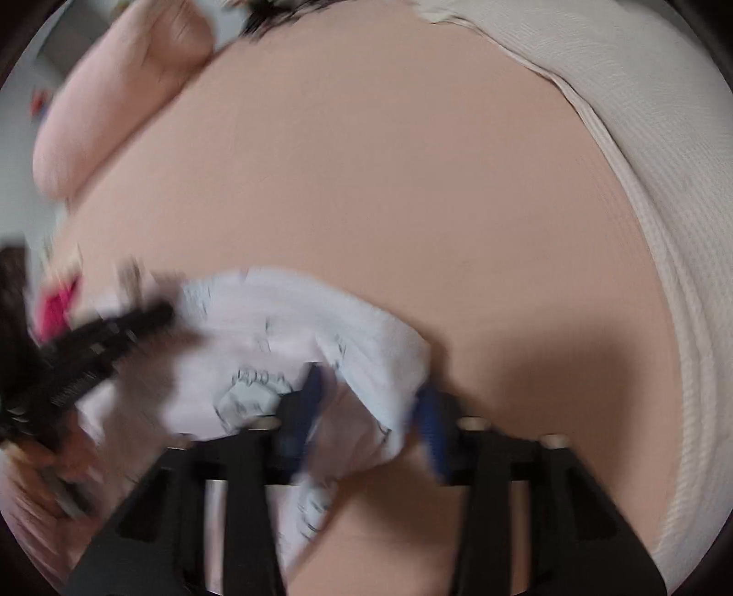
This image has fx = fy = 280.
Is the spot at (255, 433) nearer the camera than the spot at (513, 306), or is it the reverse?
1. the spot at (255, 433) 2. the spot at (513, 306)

1

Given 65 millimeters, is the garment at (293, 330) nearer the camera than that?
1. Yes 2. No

2

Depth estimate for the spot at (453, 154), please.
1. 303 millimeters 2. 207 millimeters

2

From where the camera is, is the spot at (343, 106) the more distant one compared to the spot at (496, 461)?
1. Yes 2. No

1

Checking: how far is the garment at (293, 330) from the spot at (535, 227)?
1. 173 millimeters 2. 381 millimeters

1

